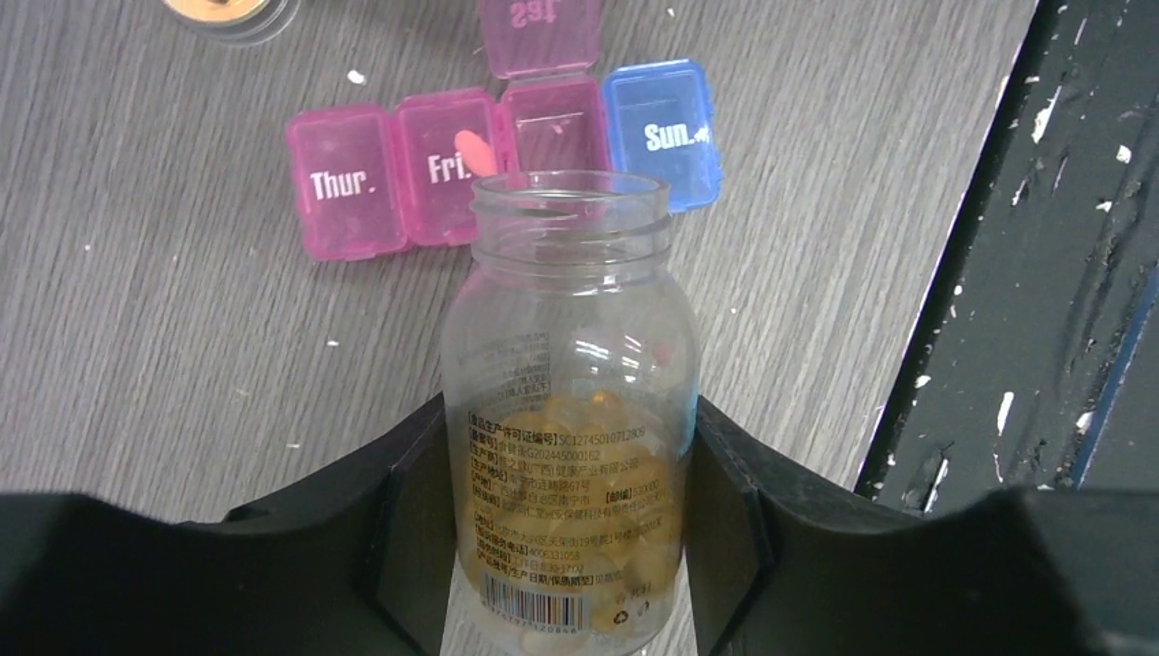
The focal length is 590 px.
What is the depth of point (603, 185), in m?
0.10
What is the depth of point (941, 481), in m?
0.19
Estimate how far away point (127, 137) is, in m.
0.17
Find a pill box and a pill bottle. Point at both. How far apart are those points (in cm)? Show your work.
Pill box: at (658, 94), depth: about 15.8 cm
Pill bottle: at (569, 334), depth: about 9.4 cm
Offset in the image plane: about 6.7 cm
Depth offset = 15.8 - 9.4 = 6.4 cm
Distance = sqrt(offset in the image plane^2 + depth offset^2) = sqrt(6.7^2 + 6.4^2) = 9.3 cm
